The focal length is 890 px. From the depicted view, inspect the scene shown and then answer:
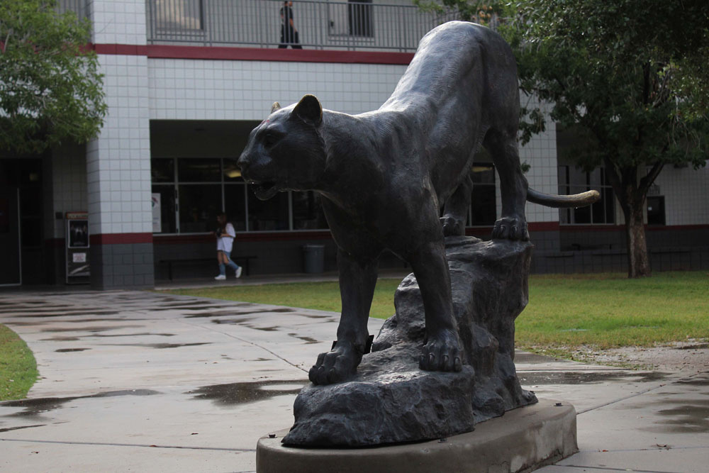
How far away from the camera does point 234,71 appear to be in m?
22.0

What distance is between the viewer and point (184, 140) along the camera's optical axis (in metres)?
25.9

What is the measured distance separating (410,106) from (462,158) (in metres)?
0.45

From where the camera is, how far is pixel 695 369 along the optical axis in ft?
25.5

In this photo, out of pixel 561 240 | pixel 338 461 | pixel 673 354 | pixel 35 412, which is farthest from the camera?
pixel 561 240

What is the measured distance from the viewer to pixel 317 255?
86.9 ft

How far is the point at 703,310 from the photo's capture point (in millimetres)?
12852

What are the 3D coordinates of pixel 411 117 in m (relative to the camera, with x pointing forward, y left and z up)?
(4.39, -0.28, 0.58)

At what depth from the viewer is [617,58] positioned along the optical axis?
10.6 m

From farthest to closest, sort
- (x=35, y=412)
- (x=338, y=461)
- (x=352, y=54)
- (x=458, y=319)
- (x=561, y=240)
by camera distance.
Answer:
(x=561, y=240)
(x=352, y=54)
(x=35, y=412)
(x=458, y=319)
(x=338, y=461)

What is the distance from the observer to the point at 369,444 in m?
3.72

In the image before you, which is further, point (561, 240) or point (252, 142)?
point (561, 240)

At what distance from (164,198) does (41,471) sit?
21.8 metres

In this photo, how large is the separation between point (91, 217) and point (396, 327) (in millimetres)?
18215

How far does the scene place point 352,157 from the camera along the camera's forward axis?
3877 mm

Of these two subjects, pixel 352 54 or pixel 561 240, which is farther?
pixel 561 240

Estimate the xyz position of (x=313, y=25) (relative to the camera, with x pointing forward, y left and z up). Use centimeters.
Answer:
(2600, 121, 612)

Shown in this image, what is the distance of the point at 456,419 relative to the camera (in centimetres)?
400

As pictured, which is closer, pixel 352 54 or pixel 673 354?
pixel 673 354

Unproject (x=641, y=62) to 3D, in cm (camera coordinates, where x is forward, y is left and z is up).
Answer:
(1245, -399, 243)

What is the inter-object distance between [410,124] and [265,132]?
941mm

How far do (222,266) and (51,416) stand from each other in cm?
1843

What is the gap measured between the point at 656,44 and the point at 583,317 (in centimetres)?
398
